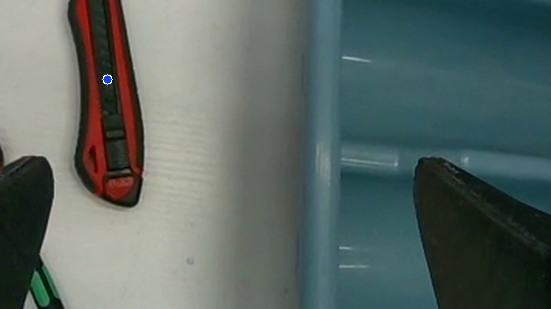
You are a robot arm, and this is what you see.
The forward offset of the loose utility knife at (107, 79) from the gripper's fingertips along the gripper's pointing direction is 0.150 m.
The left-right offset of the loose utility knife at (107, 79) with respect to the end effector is 0.079 m to the left.
